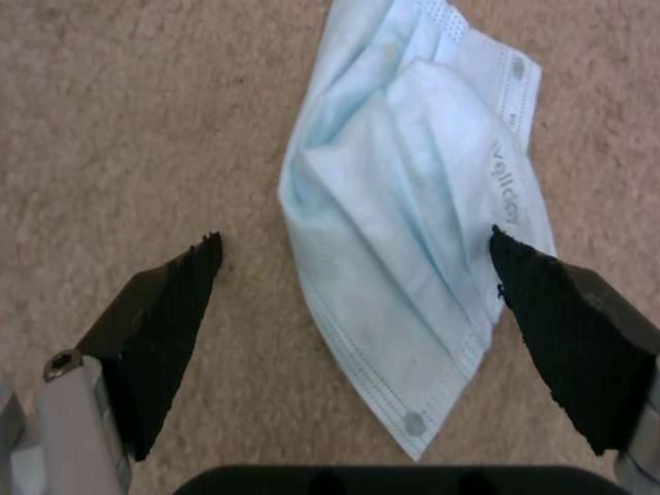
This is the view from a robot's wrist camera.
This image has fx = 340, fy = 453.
Give an estimate of the distance between the blue face mask @ 405,226 and point 251,318.
(a) 10.1 cm
(b) 18.0 cm
(c) 32.1 cm
(d) 5.7 cm
d
Kindly provide the distance between point 322,59 and point 582,117.
(a) 10.6 cm
(b) 15.4 cm
(c) 7.3 cm
a
What's the range from the camera to point 322,59?
(a) 20.3 cm
(b) 11.7 cm
b
Is the blue face mask @ 405,226 in excess of 20 cm from the lens?
(a) Yes
(b) No
b
Quick one: depth of point 251,318?
(a) 22.4 cm
(b) 11.4 cm
b
Can you estimate how far point 221,171 is from point 276,231?
2.5 cm
distance camera point 496,60
(a) 9.2 cm
(b) 19.2 cm
(c) 13.3 cm
c
